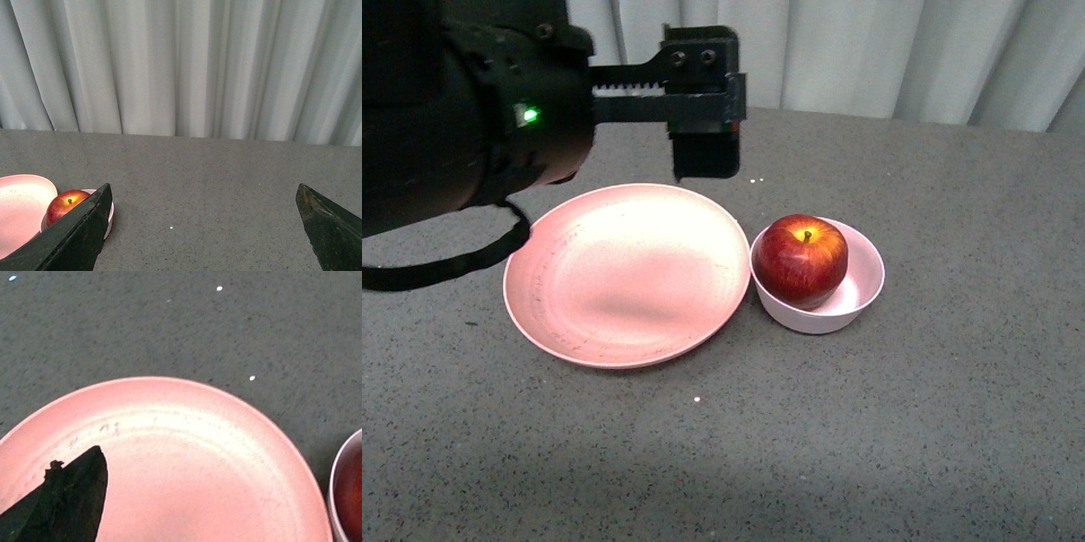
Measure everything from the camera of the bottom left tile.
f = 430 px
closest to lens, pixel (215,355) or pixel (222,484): pixel (222,484)
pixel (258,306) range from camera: 0.404 metres
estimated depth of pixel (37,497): 0.085 metres
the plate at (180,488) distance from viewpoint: 0.298 metres
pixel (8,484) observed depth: 0.282 metres
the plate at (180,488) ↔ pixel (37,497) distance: 0.218 metres
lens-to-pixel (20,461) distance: 0.289 metres
